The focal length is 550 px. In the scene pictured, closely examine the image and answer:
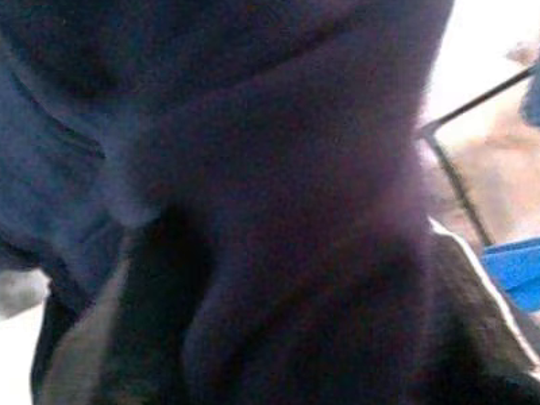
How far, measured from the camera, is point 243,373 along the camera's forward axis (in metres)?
0.060

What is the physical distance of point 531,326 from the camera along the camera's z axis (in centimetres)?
6.5

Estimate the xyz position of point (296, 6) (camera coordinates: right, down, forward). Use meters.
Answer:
(0.003, -0.021, 0.059)

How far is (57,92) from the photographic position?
0.089m

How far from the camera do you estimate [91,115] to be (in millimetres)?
84

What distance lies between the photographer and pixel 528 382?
0.059 metres

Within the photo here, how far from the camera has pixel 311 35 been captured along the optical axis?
0.196 feet

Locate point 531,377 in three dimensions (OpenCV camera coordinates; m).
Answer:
(0.028, 0.019, 0.060)

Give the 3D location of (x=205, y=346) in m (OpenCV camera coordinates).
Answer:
(-0.007, 0.016, 0.060)

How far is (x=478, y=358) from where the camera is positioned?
6.1cm

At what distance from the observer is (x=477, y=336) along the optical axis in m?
0.062

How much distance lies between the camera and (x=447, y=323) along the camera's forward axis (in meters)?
0.064
